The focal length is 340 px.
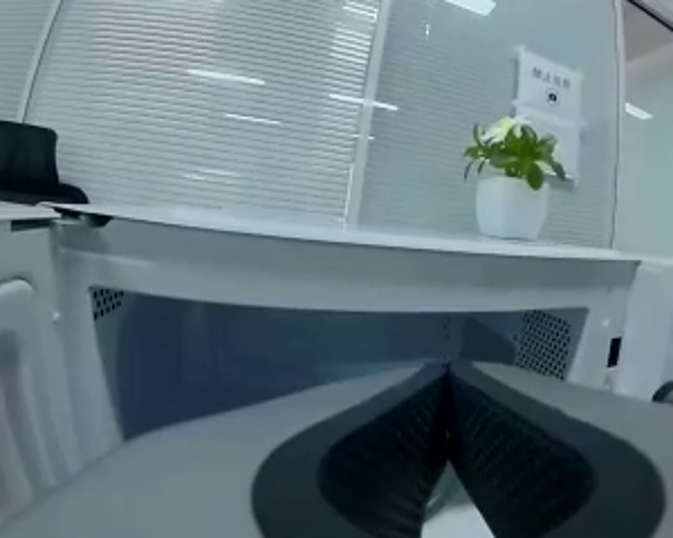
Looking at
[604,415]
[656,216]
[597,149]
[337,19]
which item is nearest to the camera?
[604,415]

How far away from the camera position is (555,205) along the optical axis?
105.7cm

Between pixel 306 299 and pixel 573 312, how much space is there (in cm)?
17.6

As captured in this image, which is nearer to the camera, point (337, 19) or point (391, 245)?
point (391, 245)

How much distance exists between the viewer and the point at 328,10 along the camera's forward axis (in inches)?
34.94

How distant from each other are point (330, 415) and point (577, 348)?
0.188m

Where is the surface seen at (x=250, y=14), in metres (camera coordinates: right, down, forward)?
(-0.313, -0.739, 0.878)

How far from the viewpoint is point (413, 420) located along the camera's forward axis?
4.11 inches

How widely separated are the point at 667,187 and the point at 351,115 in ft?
5.439

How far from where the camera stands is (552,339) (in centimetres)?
21.9

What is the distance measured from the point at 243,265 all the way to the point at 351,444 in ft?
0.338

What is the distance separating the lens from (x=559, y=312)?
212 millimetres

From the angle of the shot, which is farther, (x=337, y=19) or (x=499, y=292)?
(x=337, y=19)

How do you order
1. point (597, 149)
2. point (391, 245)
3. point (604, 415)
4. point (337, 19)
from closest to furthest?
point (604, 415), point (391, 245), point (337, 19), point (597, 149)

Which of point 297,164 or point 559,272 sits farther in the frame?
point 297,164

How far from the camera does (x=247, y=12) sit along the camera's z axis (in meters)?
0.877

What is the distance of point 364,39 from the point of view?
35.84 inches

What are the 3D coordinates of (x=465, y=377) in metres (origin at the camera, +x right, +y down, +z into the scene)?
(0.040, 0.038, 0.107)

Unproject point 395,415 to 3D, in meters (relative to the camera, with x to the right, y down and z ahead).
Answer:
(0.015, 0.043, 0.097)

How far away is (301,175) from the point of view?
0.979m

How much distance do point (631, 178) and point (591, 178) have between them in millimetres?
337

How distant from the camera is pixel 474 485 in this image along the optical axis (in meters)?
0.094

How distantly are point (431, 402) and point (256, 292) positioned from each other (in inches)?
3.63
